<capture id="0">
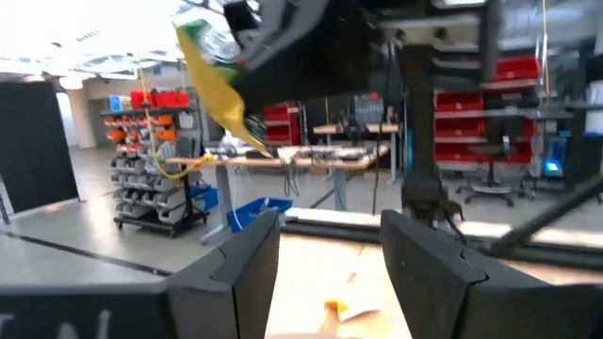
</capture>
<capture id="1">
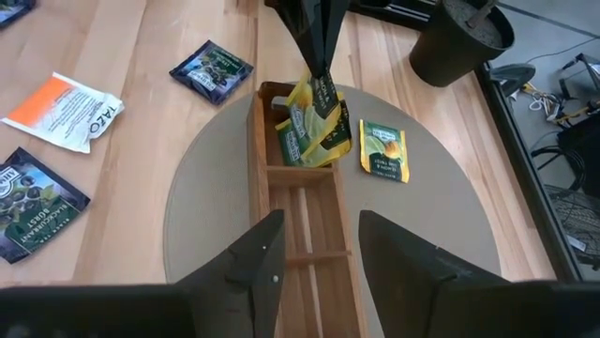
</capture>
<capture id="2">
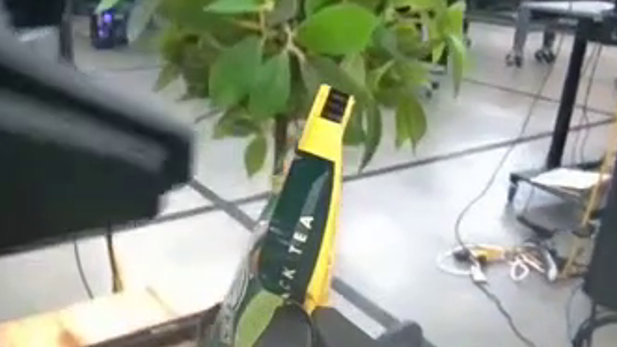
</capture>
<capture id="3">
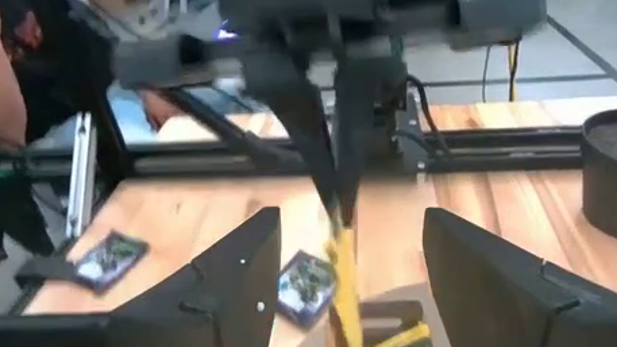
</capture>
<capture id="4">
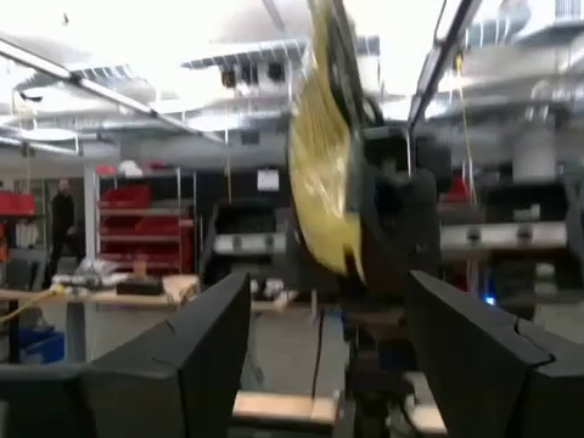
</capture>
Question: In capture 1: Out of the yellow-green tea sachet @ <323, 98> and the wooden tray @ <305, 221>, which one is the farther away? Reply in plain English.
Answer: Of the pair the yellow-green tea sachet @ <323, 98> and the wooden tray @ <305, 221>, the one farther out is the wooden tray.

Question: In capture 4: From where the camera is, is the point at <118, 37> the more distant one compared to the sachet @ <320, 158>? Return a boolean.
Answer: true

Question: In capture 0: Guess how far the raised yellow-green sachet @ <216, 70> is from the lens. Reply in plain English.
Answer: The picture puts the raised yellow-green sachet @ <216, 70> at a depth of 13.1 cm.

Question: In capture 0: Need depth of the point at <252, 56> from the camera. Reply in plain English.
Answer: The distance from the camera to the point at <252, 56> is 15.3 cm.

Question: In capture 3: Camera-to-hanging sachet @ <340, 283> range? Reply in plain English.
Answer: Along the camera's viewing axis, the hanging sachet @ <340, 283> is 18.0 cm out.

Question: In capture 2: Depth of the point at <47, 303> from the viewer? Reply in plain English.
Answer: The estimated depth of the point at <47, 303> from the camera is 208.2 cm.

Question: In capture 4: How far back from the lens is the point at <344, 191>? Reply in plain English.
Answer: The distance between the camera and the point at <344, 191> comes out to 13.4 cm.

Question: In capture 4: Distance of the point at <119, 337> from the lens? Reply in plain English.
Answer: Looking through the camera, the point at <119, 337> is about 353.9 cm away.

